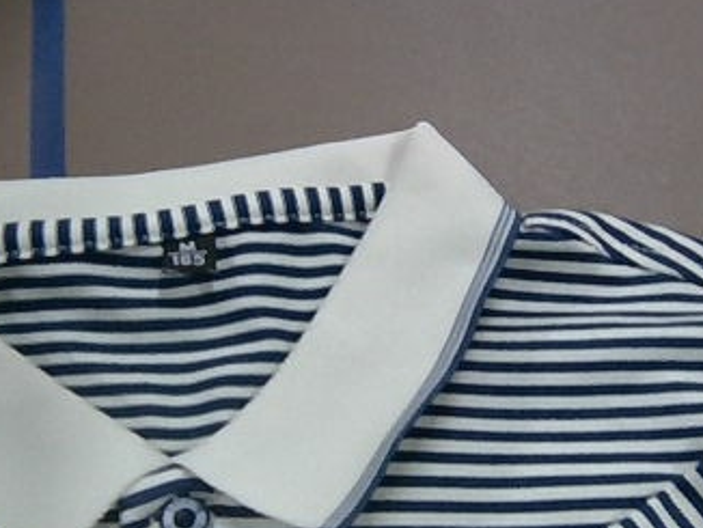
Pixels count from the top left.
The estimated depth of the spot at x=393, y=438 from the camera is 23.5 centimetres.
The camera sees the spot at x=367, y=337 at a depth of 25.6 centimetres.
Between the spot at x=324, y=235 and the spot at x=626, y=501, the nearer to the camera turns out to be the spot at x=626, y=501.
The vector from the spot at x=626, y=501 to the spot at x=324, y=235 has a length of 10.8 centimetres.
The vector from the spot at x=561, y=503 to the spot at x=108, y=477 has a length of 10.9 centimetres.
From the look of it, the spot at x=108, y=477 is 23.8 centimetres from the camera.
Between the spot at x=367, y=337 and the spot at x=393, y=438, the distance is 3.1 centimetres.
